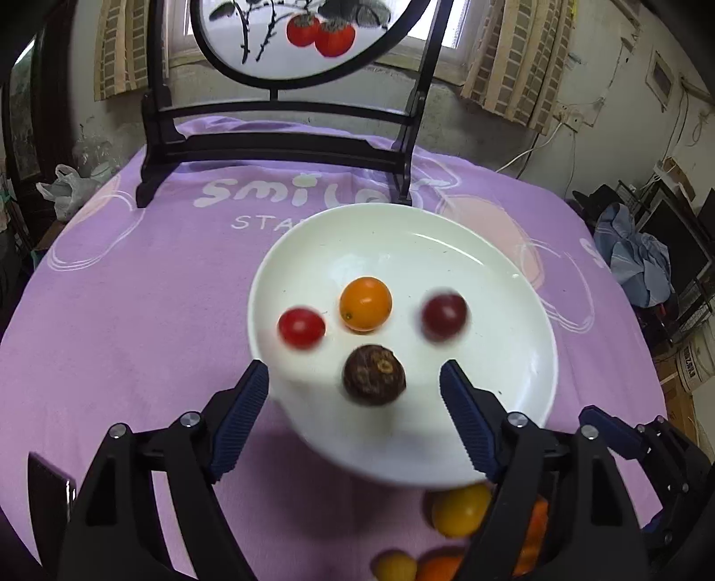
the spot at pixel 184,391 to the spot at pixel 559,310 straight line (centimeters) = 38.3
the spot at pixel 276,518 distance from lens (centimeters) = 12.1
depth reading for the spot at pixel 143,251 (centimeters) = 22.1
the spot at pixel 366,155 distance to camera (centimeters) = 32.0
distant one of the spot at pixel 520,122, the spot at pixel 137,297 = spot at pixel 520,122
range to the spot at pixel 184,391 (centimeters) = 15.8
